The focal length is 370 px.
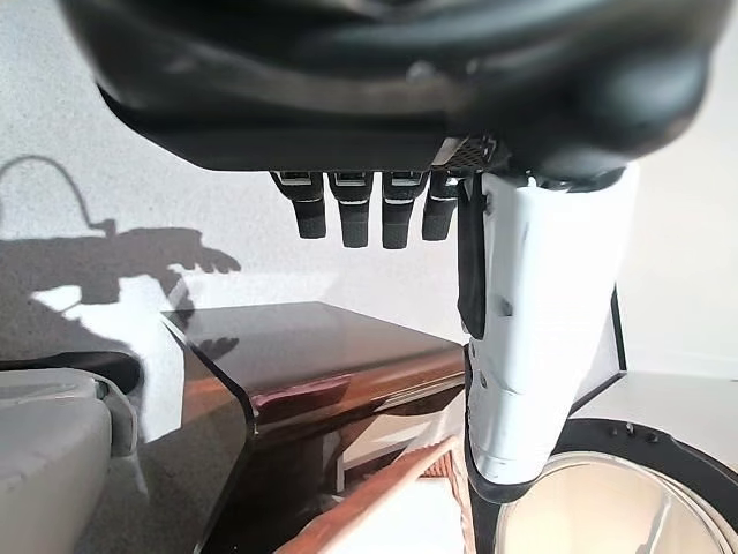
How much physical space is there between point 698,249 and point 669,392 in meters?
0.586

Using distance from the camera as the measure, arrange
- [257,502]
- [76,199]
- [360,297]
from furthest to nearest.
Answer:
[360,297] → [76,199] → [257,502]

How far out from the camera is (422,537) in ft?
1.109

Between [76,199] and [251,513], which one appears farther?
[76,199]

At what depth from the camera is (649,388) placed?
1536 millimetres

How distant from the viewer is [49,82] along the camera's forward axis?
0.518 meters

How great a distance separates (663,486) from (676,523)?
46 mm

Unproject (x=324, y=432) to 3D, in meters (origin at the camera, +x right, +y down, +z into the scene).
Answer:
(-0.050, 0.146, 0.342)

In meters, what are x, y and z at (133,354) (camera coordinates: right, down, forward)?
(-0.372, 0.123, 0.563)

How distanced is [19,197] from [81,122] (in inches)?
5.36

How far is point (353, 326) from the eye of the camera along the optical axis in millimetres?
581

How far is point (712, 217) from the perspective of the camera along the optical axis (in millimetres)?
1438

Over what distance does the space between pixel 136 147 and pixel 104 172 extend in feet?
0.207

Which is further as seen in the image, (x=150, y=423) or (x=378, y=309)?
(x=378, y=309)

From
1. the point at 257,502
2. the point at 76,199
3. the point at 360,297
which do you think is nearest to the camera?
the point at 257,502

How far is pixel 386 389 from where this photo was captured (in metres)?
0.388

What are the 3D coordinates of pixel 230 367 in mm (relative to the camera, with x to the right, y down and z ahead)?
(-139, 88, 348)

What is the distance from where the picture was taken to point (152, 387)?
1.891 ft

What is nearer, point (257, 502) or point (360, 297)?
point (257, 502)

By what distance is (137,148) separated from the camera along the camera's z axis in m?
0.584

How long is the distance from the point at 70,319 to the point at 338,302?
457 mm

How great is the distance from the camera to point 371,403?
374mm

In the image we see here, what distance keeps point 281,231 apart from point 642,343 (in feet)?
5.796
